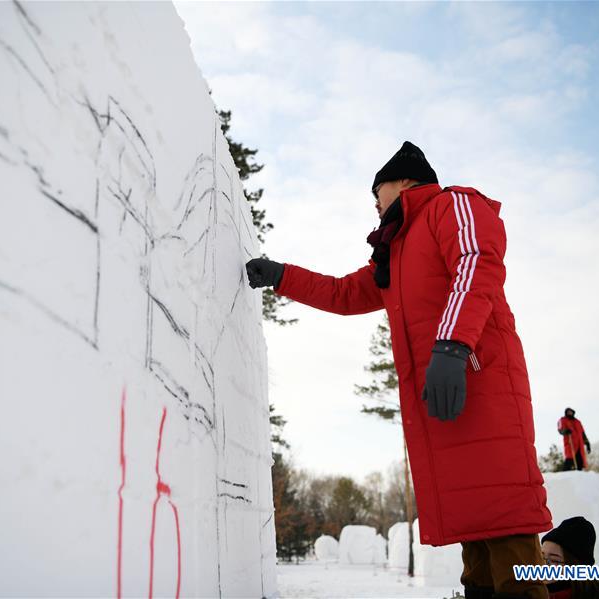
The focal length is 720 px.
I want the one farther from the camera, the black knit beanie at (406, 167) or the red down coat at (477, 316).
the black knit beanie

I want the one farther from the camera, the black glove at (446, 380) or the black scarf.
the black scarf

Is the black glove at (446, 380) small enough across to fit a 0.23 m opening? Answer yes or no.
yes

Please, the length of the red down coat at (477, 316)?
1.12 m

Longest side of the black glove at (446, 380) — how long?
0.23 m

How much is the distance from the black glove at (446, 380) to the red down coat at (477, 316)?
0.22 m

